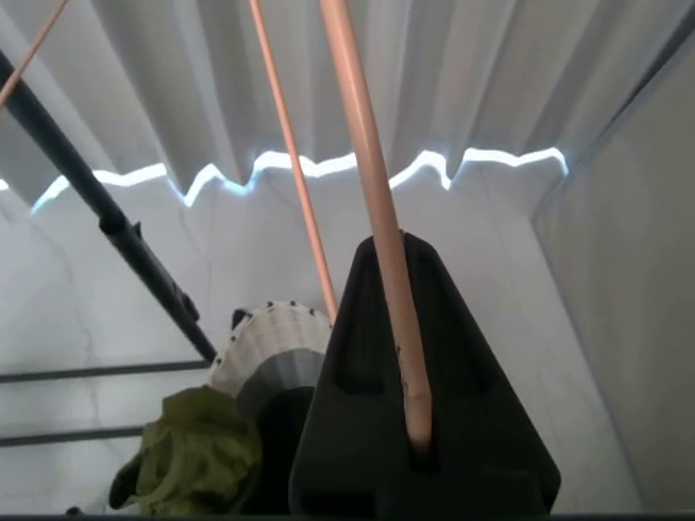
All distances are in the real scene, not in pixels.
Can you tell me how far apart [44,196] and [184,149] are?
461 mm

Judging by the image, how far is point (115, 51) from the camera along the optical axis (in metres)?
0.92

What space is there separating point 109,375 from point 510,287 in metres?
1.05

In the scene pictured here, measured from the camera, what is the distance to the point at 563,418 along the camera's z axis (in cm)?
111.4

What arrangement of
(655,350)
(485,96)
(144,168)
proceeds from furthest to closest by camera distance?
(144,168) > (485,96) > (655,350)

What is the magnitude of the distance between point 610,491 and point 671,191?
677mm

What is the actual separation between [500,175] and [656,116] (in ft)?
1.61

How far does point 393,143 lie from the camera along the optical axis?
1.28 meters

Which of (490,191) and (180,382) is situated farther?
(490,191)

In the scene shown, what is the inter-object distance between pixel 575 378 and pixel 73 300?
1293mm

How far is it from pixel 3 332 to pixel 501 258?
1.32 meters

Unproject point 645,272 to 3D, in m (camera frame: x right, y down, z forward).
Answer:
(0.661, 0.027, 1.018)

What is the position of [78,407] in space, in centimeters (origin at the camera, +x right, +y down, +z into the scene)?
(-62.2, 34.0, 107.6)

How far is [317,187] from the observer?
136.1 cm

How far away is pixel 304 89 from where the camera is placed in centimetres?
111.4

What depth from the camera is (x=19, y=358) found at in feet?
3.68

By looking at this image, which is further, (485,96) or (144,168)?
(144,168)

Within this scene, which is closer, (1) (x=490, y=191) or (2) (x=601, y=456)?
(2) (x=601, y=456)

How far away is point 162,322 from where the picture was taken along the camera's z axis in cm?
117.1

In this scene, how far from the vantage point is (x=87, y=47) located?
39.72 inches

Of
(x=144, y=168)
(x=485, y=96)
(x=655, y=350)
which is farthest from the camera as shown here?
(x=144, y=168)

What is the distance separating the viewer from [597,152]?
114.9 centimetres

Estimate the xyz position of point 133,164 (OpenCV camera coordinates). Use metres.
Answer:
(-0.614, -0.278, 1.338)
